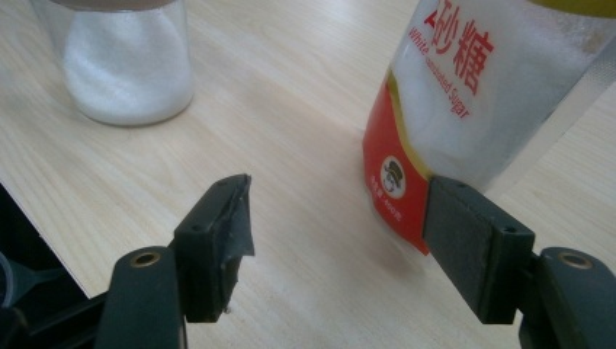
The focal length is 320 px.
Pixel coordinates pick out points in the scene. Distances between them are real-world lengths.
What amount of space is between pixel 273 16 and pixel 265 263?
30.2 cm

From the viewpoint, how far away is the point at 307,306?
149 millimetres

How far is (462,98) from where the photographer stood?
125mm

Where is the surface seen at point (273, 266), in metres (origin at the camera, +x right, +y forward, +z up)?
(-0.017, 0.159, -0.047)

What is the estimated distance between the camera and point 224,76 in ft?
0.865

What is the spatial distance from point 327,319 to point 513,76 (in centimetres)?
12.3

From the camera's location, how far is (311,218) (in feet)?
0.598

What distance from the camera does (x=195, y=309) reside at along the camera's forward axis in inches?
2.68

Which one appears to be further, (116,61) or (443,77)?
(116,61)

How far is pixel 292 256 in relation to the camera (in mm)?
165

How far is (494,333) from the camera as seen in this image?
157mm

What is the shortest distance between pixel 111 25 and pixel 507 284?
0.197 metres

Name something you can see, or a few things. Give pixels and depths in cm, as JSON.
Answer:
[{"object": "jar", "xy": [124, 58], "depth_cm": 17.5}, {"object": "sugar bag", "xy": [465, 93], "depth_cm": 12.4}]

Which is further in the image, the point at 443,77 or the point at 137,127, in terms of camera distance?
the point at 137,127

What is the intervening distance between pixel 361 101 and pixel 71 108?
0.215 m

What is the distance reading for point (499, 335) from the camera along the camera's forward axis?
0.515 feet

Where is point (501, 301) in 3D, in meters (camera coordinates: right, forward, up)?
(0.044, 0.071, -0.029)

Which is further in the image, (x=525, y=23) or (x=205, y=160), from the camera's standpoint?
(x=205, y=160)
